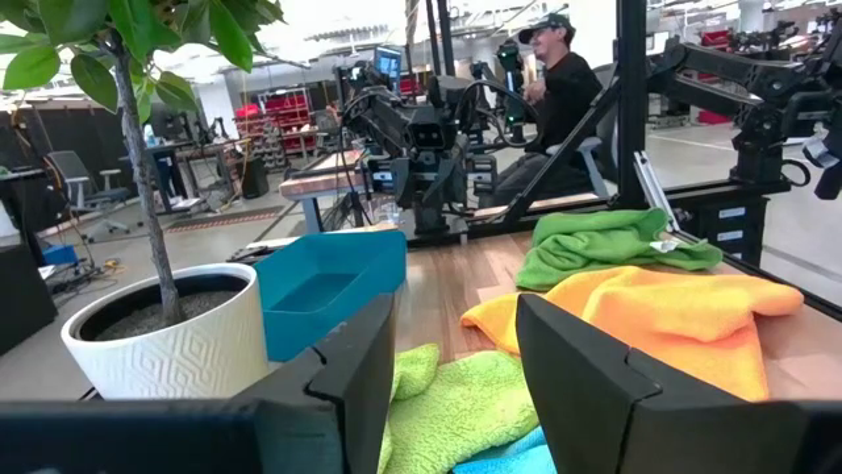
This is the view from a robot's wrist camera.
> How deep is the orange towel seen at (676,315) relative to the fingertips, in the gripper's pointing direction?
About 26.6 cm along the axis.
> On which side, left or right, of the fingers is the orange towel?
Should be right.
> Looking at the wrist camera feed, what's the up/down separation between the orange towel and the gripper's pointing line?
Around 15.2 cm down, I think.
